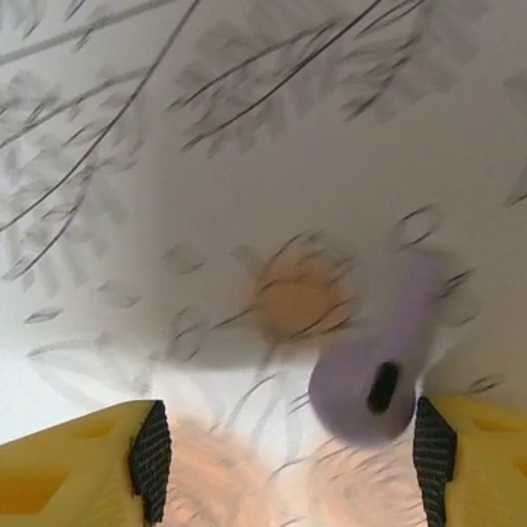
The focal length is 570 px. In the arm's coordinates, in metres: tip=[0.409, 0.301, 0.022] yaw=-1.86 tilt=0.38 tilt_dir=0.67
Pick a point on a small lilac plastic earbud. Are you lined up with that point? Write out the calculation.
Small lilac plastic earbud: at (377, 371)
Where the gripper would land: (304, 403)
Offset right in the picture ≈ 0.013 m
Offset up in the picture ≈ 0.008 m
Picture right, in the arm's axes = (cos(yaw), sin(yaw)) = (cos(-1.86), sin(-1.86)) = (-0.285, -0.958)
Picture up, in the arm's axes = (-sin(yaw), cos(yaw)) = (0.958, -0.285)
Move = offset right × picture right + offset up × picture up = 0.013 × (-0.285, -0.958) + 0.008 × (0.958, -0.285) = (0.004, -0.015) m
Goal = tip + move = (0.409, 0.301) + (0.004, -0.015) = (0.413, 0.286) m
Length of the move = √(0.004² + (-0.015)²) = 0.016 m
Lined up (within 0.02 m)? 0.016 < 0.02, so yes
